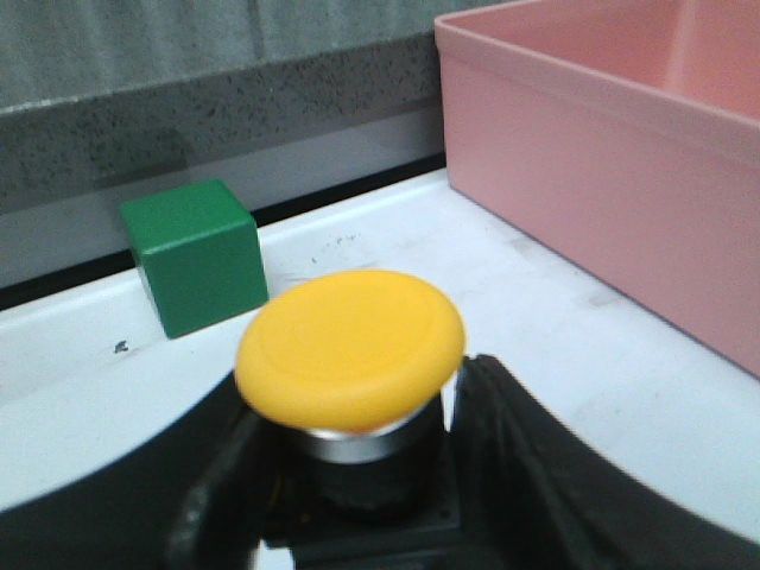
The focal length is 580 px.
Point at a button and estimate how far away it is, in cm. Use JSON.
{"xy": [352, 349], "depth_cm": 9.1}
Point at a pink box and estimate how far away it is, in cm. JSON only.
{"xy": [602, 119], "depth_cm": 24.6}
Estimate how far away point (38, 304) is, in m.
0.284
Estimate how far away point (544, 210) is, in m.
0.299
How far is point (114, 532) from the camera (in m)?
0.060
